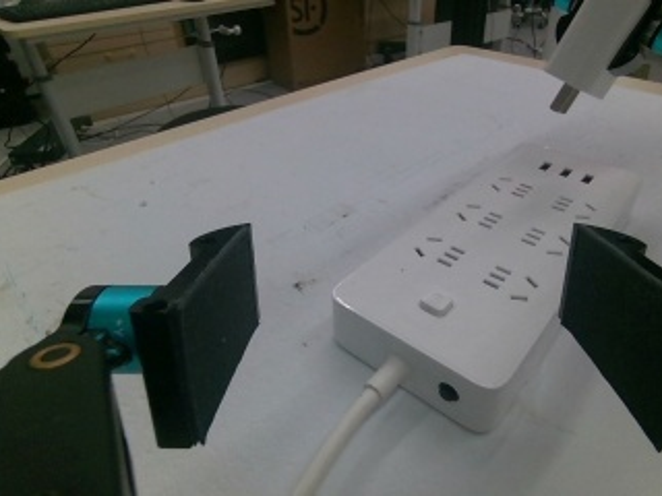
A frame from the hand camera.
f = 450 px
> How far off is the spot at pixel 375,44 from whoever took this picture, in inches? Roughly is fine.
I'd say 118 inches.
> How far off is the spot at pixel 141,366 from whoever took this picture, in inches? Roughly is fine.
I'd say 3 inches.
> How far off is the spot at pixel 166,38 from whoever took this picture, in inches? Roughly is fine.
I'd say 84 inches.
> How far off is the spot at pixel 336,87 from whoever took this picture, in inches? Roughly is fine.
I'd say 23 inches.
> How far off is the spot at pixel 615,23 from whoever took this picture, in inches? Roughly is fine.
I'd say 8 inches.
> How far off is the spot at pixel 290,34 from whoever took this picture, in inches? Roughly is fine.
I'd say 97 inches.
